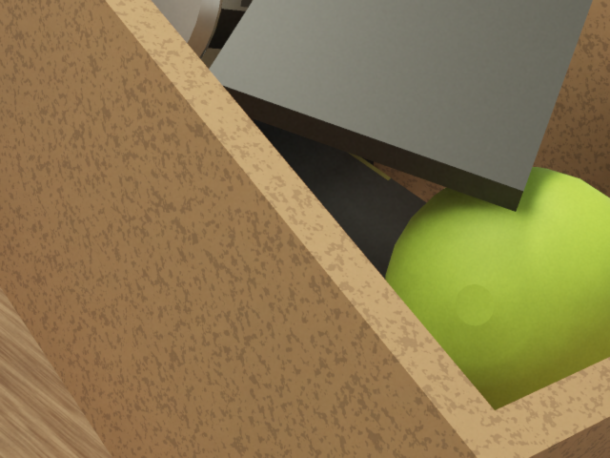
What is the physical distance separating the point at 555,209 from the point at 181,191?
0.110m

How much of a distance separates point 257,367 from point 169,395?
44mm

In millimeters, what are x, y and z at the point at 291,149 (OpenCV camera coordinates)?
(-5, -28, 472)

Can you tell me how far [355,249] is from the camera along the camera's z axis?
0.299 metres

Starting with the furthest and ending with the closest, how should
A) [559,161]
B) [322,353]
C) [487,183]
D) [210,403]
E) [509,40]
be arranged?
[559,161] > [509,40] > [487,183] > [210,403] > [322,353]

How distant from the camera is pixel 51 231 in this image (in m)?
0.382

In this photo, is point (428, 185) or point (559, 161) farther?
point (428, 185)

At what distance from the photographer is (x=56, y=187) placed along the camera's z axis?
0.374m

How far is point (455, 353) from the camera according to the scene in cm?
37.5

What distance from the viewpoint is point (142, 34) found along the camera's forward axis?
0.328m

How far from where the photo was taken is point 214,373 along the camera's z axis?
0.334 meters

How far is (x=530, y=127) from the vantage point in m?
0.384

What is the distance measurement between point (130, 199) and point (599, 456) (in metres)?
0.133

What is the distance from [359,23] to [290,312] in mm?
130

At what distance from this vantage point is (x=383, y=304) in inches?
11.38

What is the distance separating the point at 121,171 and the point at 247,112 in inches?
2.07

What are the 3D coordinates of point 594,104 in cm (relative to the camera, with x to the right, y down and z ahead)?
(9.9, -4.3, 46.1)

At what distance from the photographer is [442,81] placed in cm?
39.2

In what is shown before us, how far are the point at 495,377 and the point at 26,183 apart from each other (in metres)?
0.144

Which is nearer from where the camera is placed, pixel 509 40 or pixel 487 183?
pixel 487 183

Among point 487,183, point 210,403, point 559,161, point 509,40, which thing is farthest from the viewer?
point 559,161

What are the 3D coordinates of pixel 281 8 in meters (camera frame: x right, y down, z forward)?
(-0.007, -0.066, 0.404)
